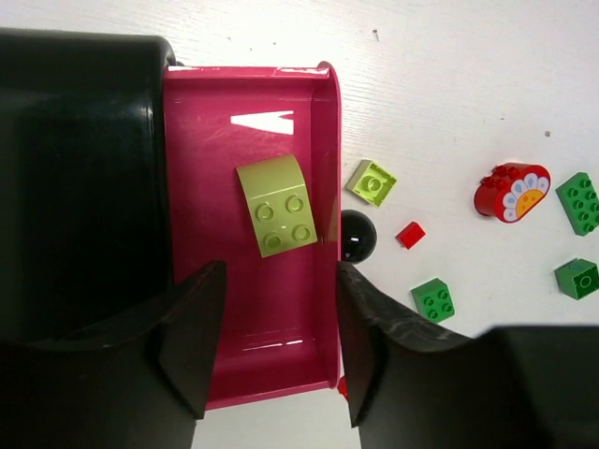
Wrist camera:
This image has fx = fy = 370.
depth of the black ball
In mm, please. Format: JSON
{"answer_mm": 193}
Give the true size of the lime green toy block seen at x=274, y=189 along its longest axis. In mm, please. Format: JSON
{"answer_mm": 48}
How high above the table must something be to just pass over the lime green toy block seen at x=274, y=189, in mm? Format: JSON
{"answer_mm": 155}
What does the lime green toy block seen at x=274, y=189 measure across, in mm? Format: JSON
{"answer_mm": 30}
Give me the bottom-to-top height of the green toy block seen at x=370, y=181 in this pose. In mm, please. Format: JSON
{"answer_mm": 22}
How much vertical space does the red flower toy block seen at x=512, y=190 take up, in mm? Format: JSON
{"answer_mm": 32}
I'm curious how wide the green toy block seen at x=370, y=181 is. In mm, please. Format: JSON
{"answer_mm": 38}
